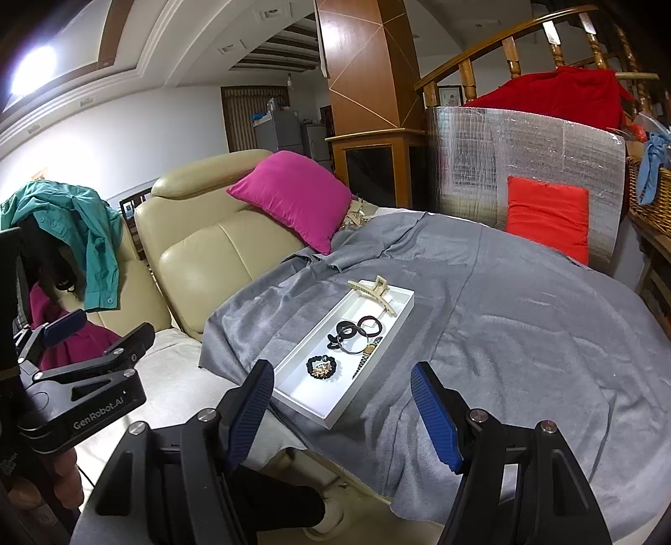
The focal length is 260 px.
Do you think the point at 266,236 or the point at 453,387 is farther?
the point at 266,236

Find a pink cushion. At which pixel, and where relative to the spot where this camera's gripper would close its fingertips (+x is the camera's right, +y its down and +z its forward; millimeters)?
[293,196], offset (-150, -352, 648)

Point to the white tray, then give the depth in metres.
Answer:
(305,406), 0.404 metres

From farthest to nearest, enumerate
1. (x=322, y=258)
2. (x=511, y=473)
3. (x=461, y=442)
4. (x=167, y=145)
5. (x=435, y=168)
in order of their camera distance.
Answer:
(x=167, y=145), (x=435, y=168), (x=322, y=258), (x=511, y=473), (x=461, y=442)

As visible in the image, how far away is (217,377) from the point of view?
49.7cm

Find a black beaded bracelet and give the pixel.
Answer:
(321, 368)

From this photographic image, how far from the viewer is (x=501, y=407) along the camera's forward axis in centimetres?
31.7

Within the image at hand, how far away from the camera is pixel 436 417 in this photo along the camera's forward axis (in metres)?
0.093

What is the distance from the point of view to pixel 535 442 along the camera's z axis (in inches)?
2.52

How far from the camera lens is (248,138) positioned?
392.4 cm

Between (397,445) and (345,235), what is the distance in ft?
2.289

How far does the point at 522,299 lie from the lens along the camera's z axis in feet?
1.752

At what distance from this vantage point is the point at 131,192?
2642mm

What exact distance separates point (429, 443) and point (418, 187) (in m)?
1.166

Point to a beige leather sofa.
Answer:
[201, 260]

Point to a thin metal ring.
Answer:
(352, 345)

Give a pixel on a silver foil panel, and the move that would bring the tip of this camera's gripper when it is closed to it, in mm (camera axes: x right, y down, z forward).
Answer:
(524,159), offset (822, -642, 682)

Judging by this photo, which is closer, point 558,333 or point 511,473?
point 511,473

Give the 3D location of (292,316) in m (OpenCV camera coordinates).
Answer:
(-0.113, 0.052, 0.617)

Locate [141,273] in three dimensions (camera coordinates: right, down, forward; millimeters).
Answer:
(-663, -70, 672)

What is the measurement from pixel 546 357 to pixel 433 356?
9.37 inches

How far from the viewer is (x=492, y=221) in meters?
1.077

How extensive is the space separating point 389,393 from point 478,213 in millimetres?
1105
